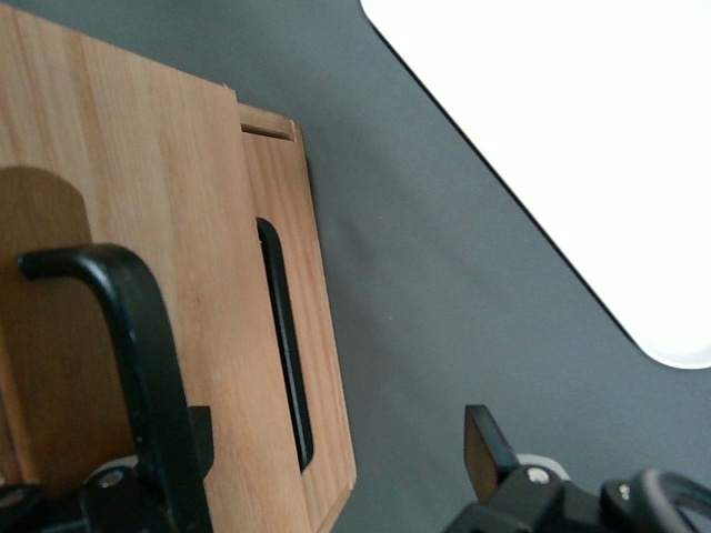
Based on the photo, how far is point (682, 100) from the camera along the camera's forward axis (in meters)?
0.279

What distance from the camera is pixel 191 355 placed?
0.567ft

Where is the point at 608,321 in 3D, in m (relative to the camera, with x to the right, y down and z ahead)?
(0.187, 0.041, 0.320)

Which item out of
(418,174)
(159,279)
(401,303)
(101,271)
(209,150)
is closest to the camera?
(101,271)

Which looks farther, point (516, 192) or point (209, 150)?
point (516, 192)

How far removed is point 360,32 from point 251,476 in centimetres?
32.6

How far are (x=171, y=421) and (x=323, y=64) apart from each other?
329mm

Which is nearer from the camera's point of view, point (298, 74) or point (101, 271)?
point (101, 271)

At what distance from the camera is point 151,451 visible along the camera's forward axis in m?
0.101

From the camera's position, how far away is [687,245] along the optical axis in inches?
11.53

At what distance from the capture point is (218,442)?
0.583ft

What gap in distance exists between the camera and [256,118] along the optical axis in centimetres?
31.7

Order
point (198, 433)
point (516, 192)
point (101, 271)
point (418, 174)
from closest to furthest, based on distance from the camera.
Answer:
point (101, 271) → point (198, 433) → point (516, 192) → point (418, 174)

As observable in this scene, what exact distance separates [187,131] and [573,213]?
0.265 meters

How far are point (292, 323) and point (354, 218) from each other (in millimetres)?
137

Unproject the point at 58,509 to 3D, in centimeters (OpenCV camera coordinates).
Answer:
(-6.8, 5.4, 9.5)

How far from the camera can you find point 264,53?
375 millimetres

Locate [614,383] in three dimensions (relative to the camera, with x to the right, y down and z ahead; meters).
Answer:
(0.196, 0.090, 0.327)

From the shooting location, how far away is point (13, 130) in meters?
0.125

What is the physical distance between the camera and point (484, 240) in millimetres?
341

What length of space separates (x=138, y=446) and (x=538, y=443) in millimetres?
342

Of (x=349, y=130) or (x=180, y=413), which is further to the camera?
(x=349, y=130)

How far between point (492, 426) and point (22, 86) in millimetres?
173
